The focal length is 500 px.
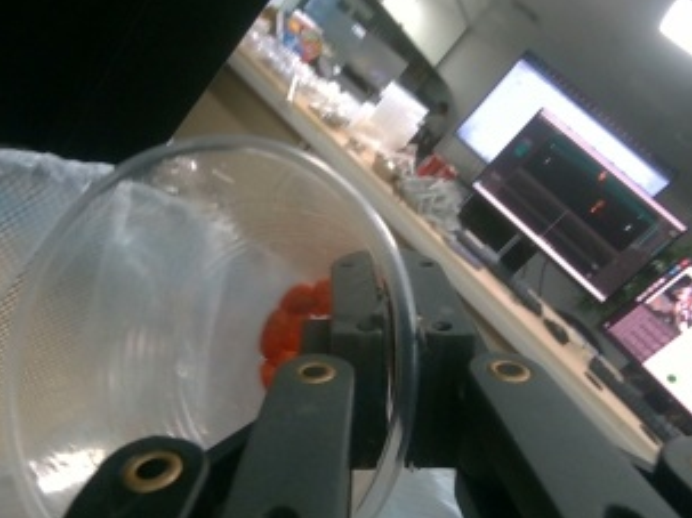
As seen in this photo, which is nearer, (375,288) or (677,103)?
(375,288)

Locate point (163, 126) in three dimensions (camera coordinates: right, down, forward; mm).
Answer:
(-434, -315, 1166)

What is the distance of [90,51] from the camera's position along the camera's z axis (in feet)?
3.083

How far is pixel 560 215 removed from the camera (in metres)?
1.544

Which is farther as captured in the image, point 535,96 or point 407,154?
point 535,96

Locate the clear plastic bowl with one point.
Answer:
(195,327)

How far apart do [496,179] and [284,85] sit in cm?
72.2

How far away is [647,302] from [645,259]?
5.09 inches

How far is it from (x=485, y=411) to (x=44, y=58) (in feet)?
3.527

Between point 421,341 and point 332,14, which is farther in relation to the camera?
point 332,14

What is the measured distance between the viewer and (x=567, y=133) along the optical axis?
149.5 cm

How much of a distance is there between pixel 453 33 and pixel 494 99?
22.62 inches

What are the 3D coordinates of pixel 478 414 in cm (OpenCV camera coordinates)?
(1.8, 2.1, 6.7)

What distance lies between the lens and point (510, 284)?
152.6 centimetres

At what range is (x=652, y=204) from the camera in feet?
4.760

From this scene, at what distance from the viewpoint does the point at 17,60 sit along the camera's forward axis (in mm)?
859

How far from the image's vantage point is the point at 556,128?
149.7 centimetres

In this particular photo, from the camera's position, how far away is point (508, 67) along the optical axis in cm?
336.4
